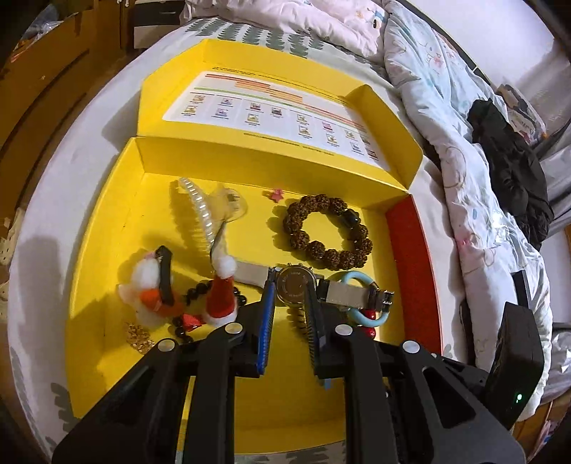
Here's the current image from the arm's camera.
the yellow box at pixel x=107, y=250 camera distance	146 millimetres.
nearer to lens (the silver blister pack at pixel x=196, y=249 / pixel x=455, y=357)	Silver blister pack not visible.
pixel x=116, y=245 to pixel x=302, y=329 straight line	192 millimetres.
